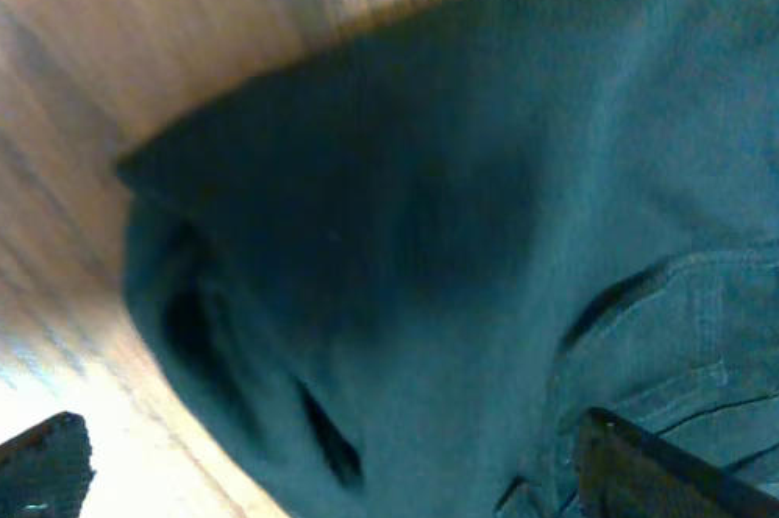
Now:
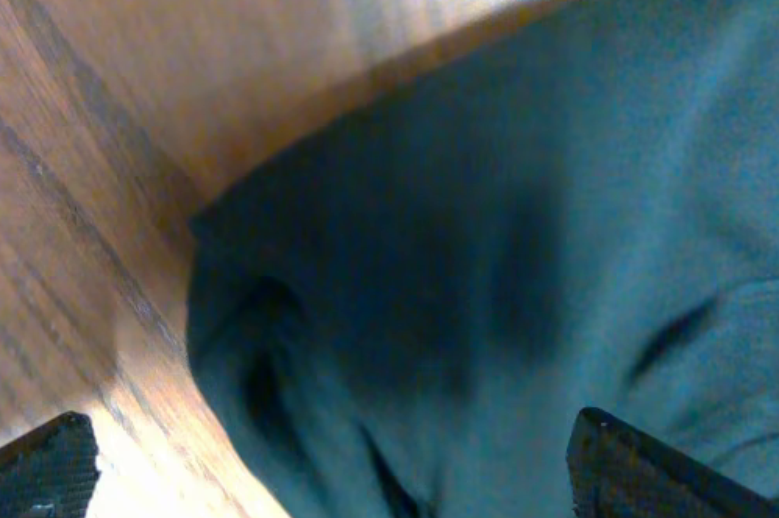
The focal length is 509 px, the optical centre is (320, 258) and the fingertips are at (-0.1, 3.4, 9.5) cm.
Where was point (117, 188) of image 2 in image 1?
[56, 138]
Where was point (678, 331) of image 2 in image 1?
[619, 296]
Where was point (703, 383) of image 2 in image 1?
[645, 350]
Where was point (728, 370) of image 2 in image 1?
[673, 338]
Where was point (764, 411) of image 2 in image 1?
[705, 377]
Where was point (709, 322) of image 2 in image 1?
[651, 289]
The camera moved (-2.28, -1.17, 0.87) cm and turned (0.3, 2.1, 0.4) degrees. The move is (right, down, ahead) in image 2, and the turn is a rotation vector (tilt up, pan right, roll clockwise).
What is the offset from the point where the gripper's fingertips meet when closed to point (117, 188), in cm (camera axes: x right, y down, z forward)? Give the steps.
Same point in image 1: (56, 138)
Lens distortion: small
Without the rotation = (56, 138) rotated by (-0.3, -2.1, -0.4) degrees = (31, 140)
Shift in x = 31 - 117 = -86 px
Pixels from centre = 31 - 320 = -289 px
Depth = (focal length * move right - pixels from centre * move ahead) / shift = (509 * (-2.28) - (-289) * 0.87) / (-86) = (-1160.52 - (-251.43)) / (-86) = -909.09 / (-86) = 10.6 cm
Right of the camera = (x - centre x) * depth / focal length = (117 - 320) * 10.6 / 509 = -4.2 cm
Down from the camera = (y - centre y) * depth / focal length = (188 - 258) * 10.6 / 509 = -1.5 cm
From the fingertips = (right, down, depth) - fingertips = (-4.2, -1.5, 10.6) - (-0.1, 3.4, 9.5) = (-4.1, -4.9, 1.1) cm
Between the fingers? no
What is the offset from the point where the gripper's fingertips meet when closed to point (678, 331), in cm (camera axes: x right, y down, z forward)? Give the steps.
Same point in image 1: (619, 296)
Lens distortion: small
Without the rotation = (619, 296) rotated by (-0.3, -2.1, -0.4) degrees = (595, 296)
Shift in x = 595 - 678 = -83 px
Pixels from centre = 595 - 320 = 275 px
Depth = (focal length * move right - pixels from centre * move ahead) / shift = (509 * (-2.28) - 275 * 0.87) / (-83) = (-1160.52 - 239.25) / (-83) = -1399.77 / (-83) = 16.9 cm
Right of the camera = (x - centre x) * depth / focal length = (678 - 320) * 16.9 / 509 = 11.9 cm
Down from the camera = (y - centre y) * depth / focal length = (331 - 258) * 16.9 / 509 = 2.4 cm
From the fingertips = (right, down, depth) - fingertips = (11.9, 2.4, 16.9) - (-0.1, 3.4, 9.5) = (12.0, -1.0, 7.4) cm
Between the fingers? no
